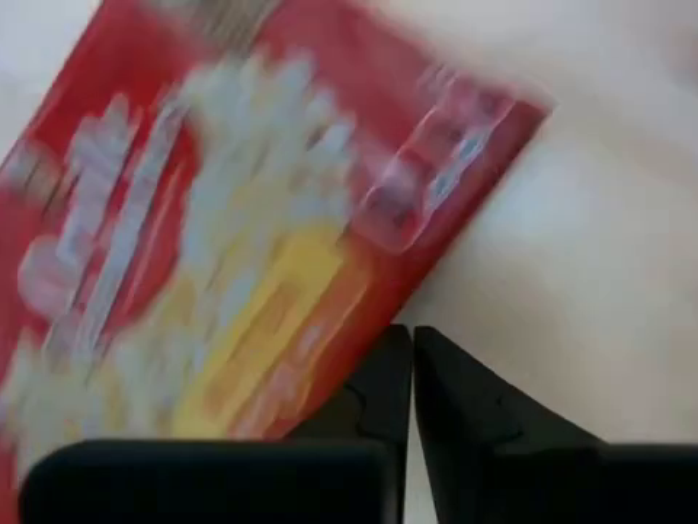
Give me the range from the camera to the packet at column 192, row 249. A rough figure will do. The packet at column 192, row 249 sits about 0.11 m away.
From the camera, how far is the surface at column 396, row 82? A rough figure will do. It's about 0.10 m away.
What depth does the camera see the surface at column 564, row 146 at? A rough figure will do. It's 0.11 m away.
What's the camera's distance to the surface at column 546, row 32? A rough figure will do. The surface at column 546, row 32 sits about 0.11 m away.
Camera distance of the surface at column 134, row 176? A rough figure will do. I'd estimate 0.11 m.
